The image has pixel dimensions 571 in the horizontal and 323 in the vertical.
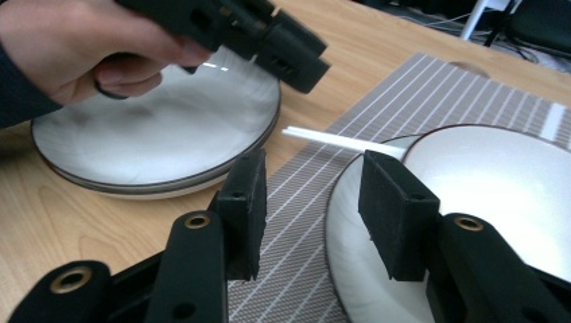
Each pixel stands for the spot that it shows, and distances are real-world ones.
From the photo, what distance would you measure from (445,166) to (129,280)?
0.518 feet

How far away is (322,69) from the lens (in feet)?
0.547

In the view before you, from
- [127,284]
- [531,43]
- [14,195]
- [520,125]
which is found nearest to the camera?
[127,284]

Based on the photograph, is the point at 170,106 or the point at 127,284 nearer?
the point at 127,284

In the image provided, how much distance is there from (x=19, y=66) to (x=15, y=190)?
0.098 meters

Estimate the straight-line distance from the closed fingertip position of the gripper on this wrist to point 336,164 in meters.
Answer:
0.128

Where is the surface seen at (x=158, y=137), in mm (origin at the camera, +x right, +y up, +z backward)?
(-102, 19, -235)

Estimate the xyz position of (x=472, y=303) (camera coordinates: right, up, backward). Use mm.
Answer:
(34, -26, -53)

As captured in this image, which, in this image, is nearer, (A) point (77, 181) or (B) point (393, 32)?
(A) point (77, 181)

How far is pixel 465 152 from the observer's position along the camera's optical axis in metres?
0.163

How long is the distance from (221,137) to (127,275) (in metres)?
0.180

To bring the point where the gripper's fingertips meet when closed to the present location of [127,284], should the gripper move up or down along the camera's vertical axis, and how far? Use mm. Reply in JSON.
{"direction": "down", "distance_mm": 20}

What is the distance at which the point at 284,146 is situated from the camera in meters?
0.247

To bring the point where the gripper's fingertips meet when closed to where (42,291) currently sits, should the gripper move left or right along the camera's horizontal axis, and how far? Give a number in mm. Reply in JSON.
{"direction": "left", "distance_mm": 51}

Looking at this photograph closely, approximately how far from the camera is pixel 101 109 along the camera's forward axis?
0.807ft

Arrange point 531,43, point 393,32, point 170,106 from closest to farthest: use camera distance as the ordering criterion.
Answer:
point 170,106, point 393,32, point 531,43

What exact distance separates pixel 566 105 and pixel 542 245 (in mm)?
245

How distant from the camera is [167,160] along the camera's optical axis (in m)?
0.222

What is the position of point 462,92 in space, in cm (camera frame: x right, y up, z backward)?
(19.0, 7.4, -31.2)

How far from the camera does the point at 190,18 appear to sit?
132mm

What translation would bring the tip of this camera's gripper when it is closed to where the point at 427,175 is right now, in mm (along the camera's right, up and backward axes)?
(67, -1, -42)

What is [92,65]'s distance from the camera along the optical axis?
0.169 m

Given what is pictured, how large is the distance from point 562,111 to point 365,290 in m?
0.300

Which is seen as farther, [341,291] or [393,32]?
[393,32]

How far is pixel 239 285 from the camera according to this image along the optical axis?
0.170 m

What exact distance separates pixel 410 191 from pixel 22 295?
0.691ft

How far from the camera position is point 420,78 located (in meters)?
0.326
